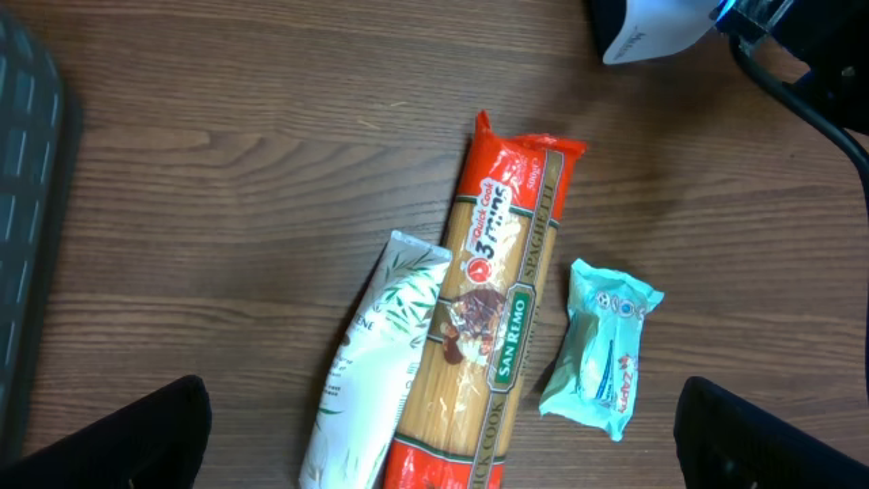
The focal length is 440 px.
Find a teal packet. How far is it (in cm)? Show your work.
Pixel: (589, 394)
Edge pixels: (580, 423), (620, 272)
Span in pixels = sqrt((620 - 580)^2 + (423 - 272)^2) = 156 px
True span ≈ 11.7 cm
Depth = focal length * true span / span in pixels = 440 * 11.7 / 156 = 33.0 cm
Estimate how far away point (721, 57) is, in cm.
39.8
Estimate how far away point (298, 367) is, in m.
0.33
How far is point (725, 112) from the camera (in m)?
0.40
